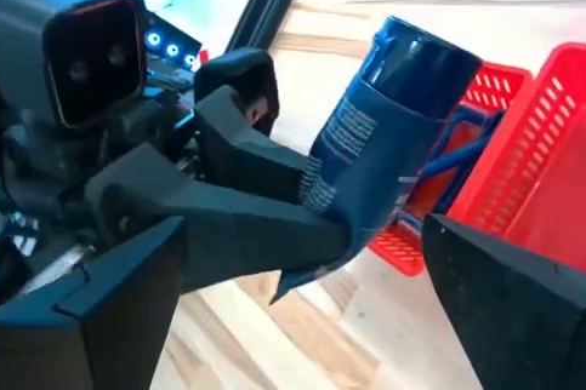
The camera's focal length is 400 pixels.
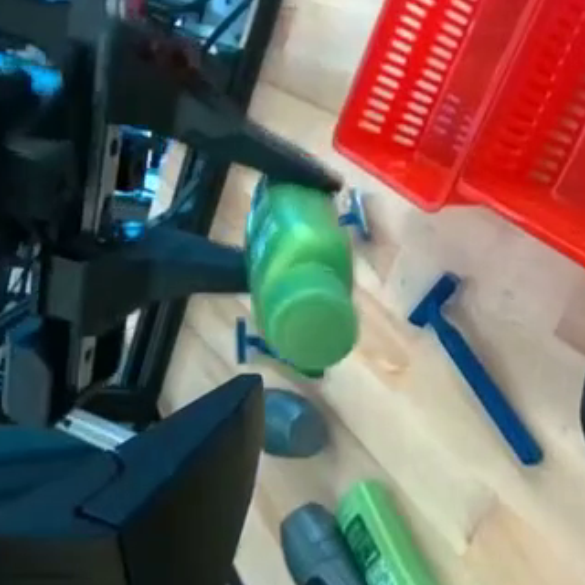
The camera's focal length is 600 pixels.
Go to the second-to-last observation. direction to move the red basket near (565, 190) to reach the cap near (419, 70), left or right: left
